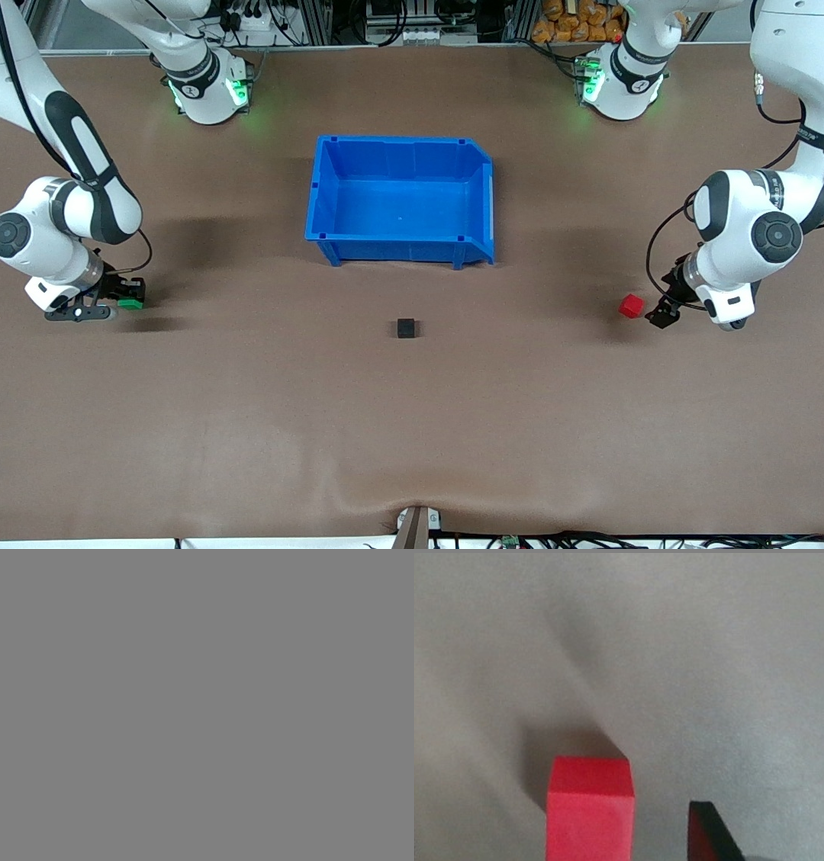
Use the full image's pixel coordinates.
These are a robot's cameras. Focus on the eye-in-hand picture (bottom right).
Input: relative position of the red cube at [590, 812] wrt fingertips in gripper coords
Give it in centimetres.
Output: 1.4 to the right, 0.4 up and 0.6 forward
